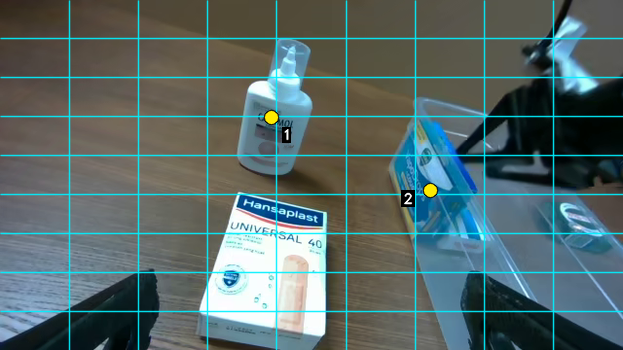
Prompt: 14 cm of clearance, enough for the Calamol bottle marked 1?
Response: yes

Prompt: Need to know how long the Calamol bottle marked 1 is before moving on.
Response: 13.9 cm

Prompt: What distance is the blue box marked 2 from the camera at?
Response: 31.9 cm

